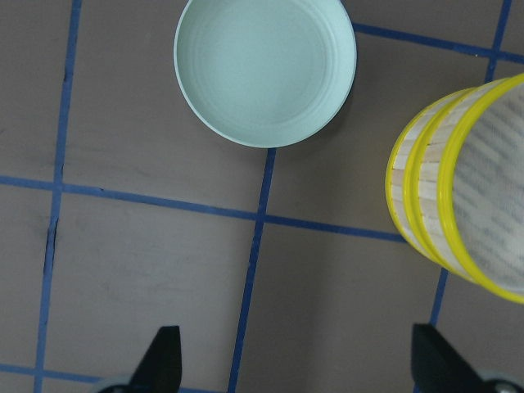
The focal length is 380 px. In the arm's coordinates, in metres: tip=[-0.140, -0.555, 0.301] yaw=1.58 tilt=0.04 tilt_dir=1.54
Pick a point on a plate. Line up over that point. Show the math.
Plate: at (264, 69)
Spot straight below the gripper: (264, 218)
Error right in the image ≈ 0.002 m
Error up in the image ≈ 0.174 m
Image right, in the arm's axes = (cos(yaw), sin(yaw)) = (cos(1.58), sin(1.58)) = (-0.009, 1.000)
Image up, in the arm's axes = (-sin(yaw), cos(yaw)) = (-1.000, -0.009)
Move = error right × image right + error up × image up = 0.002 × (-0.009, 1.000) + 0.174 × (-1.000, -0.009) = (-0.174, 0.000) m
Target = tip + move = (-0.140, -0.555) + (-0.174, 0.000) = (-0.314, -0.555) m
Length of the move = √((-0.174)² + 0.000²) = 0.174 m
Already lined up (within 0.02 m)? 0.174 ≥ 0.02, so no
